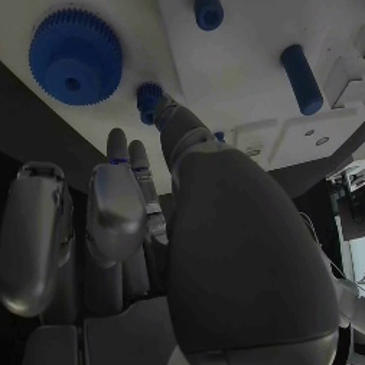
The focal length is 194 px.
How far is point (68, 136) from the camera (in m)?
0.183
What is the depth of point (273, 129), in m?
0.215
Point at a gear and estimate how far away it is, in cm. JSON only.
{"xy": [72, 52], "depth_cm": 8.8}
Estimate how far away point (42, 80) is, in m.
0.101
